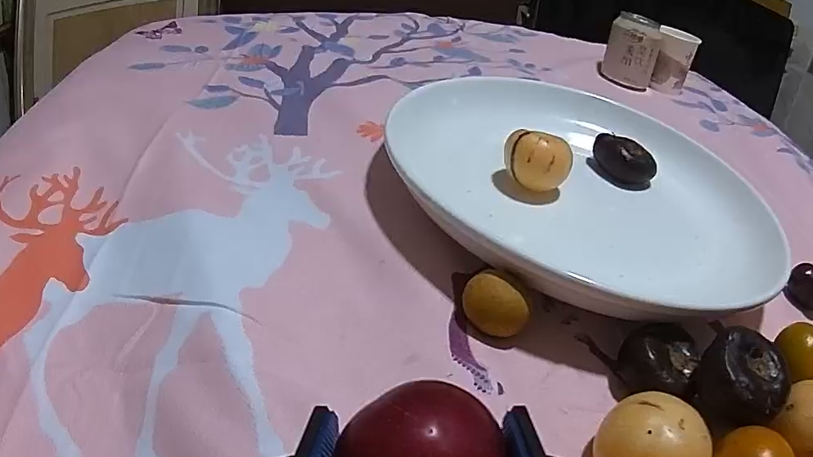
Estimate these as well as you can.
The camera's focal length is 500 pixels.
Would cropping away the right half of the photo leave the part of the white oval plate @ <662, 265> in it?
no
A list sorted from nearest to farthest from the camera puts the dark fruit @ <623, 158> before the small yellow fruit @ <496, 302>. Is that order wrong or correct?
wrong
Reading the photo left to right like a line of English text, do you come to the dark fruit @ <623, 158> before or after the photo's centre?
after
Which image direction, left or right, takes a centred tool toward the white oval plate @ <662, 265>?
right
From the camera's spot, on which side of the dark fruit @ <623, 158> should I tell someone to look for the small yellow fruit @ <496, 302>, right or left?
left
Switching sharp focus from the small yellow fruit @ <496, 302> to the dark fruit @ <623, 158>, should the focus distance move farther or nearer?
farther
